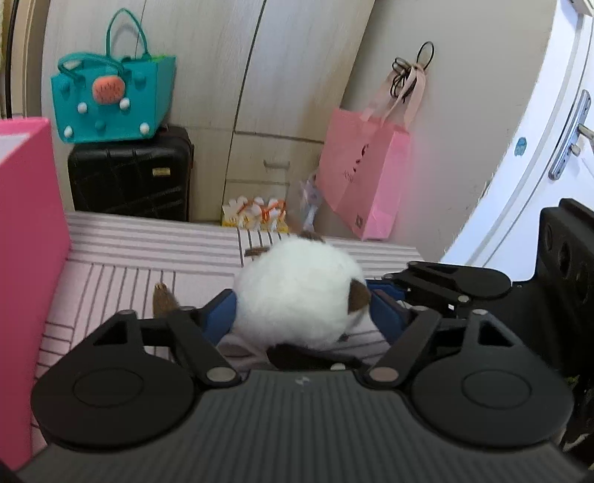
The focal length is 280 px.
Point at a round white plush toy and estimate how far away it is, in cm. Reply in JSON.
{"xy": [304, 292], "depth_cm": 13.9}
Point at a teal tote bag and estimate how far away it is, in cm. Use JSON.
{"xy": [106, 98], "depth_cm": 46.8}
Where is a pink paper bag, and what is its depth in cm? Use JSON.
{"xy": [362, 175], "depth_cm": 63.6}
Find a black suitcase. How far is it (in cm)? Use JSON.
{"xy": [133, 178], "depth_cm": 61.4}
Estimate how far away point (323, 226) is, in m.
0.948
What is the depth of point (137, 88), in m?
0.508
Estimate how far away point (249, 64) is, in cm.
72.9
